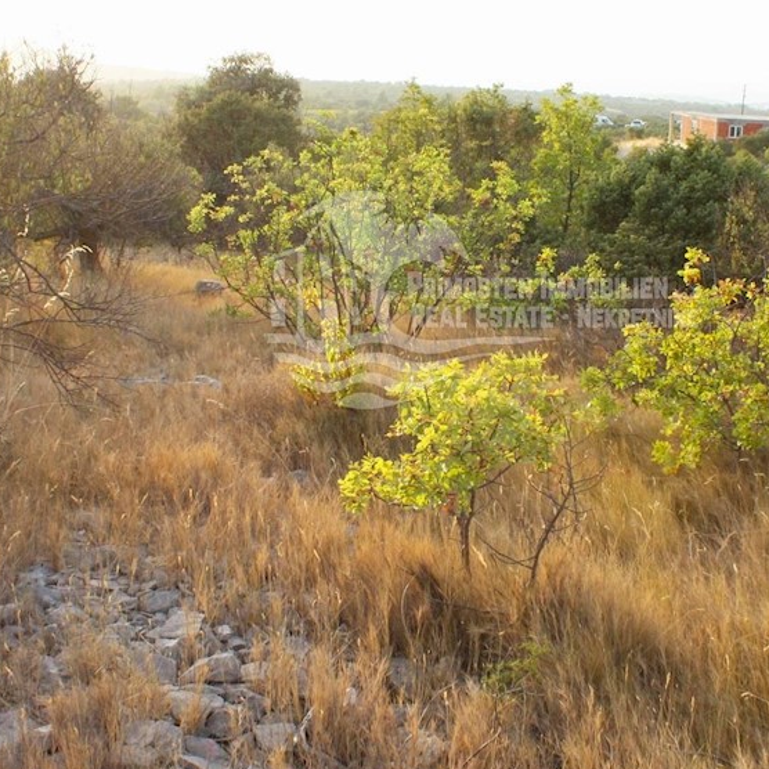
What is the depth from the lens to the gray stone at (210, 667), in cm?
294.5
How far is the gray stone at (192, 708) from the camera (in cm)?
271.1
